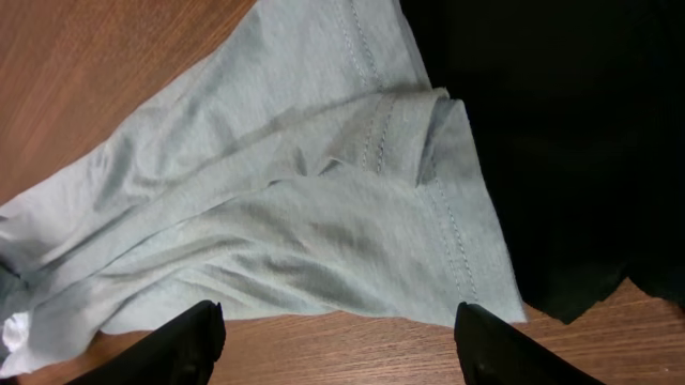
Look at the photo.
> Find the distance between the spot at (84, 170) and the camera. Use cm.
around 29.7 centimetres
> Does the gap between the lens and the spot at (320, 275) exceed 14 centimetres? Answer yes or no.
yes
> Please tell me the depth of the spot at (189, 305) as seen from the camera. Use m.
around 0.264 metres
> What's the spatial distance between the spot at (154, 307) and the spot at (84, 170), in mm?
around 133 millimetres
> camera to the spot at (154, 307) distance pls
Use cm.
around 28.7 centimetres
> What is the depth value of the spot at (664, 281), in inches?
around 5.0 inches
